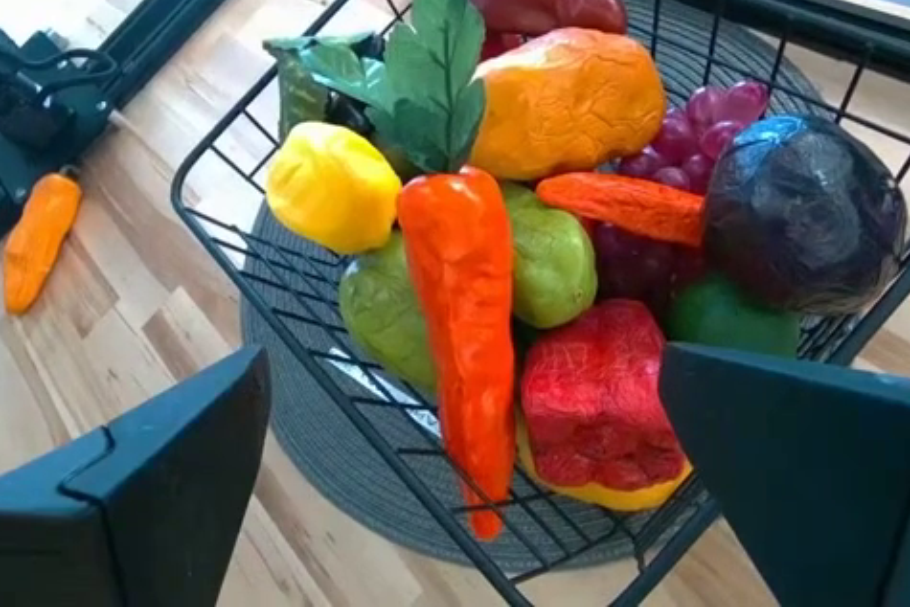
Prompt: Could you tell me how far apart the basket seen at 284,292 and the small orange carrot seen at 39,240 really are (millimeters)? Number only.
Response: 249

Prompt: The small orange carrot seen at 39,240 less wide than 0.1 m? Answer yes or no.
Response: Yes.

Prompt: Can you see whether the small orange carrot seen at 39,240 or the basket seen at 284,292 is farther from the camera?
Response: small orange carrot

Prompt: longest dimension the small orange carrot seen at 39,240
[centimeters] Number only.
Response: 12.7

